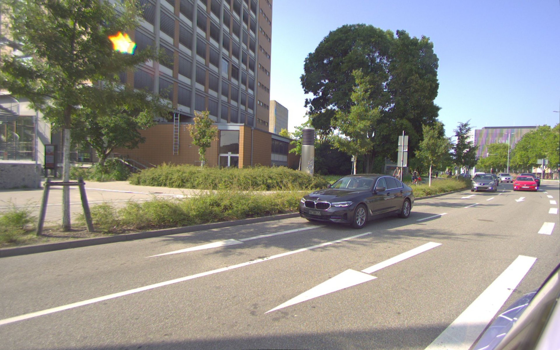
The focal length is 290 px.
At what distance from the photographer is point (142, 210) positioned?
7.50m

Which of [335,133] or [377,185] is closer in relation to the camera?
[377,185]

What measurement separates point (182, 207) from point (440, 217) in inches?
330

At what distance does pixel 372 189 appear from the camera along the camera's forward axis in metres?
8.59

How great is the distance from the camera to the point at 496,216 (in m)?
10.2

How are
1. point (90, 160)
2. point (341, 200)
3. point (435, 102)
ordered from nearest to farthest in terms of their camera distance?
point (341, 200) → point (90, 160) → point (435, 102)

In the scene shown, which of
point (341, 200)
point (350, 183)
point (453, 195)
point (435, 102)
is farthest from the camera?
point (435, 102)

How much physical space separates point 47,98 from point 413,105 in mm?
38123

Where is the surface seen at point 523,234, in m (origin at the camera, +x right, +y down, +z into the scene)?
(6.11, 1.48, 7.16)

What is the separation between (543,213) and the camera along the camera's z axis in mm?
11023

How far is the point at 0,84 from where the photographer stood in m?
5.93

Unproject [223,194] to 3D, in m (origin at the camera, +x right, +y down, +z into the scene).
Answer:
(-1.70, 0.71, 9.28)

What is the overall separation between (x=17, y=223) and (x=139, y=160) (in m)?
23.1

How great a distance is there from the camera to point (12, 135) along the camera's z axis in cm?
2713

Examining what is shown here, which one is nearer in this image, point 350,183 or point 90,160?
point 350,183

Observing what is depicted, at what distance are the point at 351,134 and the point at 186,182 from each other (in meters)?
10.7

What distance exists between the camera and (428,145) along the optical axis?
21732mm

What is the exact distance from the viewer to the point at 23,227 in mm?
6403

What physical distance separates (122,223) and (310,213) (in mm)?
4921

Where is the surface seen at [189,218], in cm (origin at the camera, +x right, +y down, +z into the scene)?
(-234, 122, 777)

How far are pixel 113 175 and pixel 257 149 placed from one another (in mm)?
12450

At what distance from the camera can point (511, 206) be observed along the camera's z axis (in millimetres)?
13608

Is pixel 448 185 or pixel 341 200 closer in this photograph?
pixel 341 200
